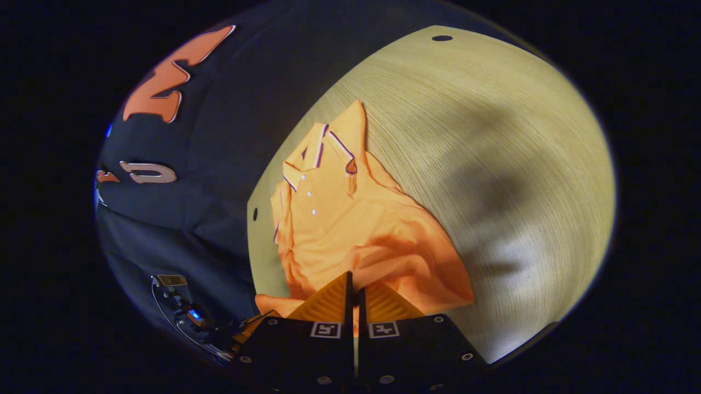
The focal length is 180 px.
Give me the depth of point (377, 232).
0.194 m
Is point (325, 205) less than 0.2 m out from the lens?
No
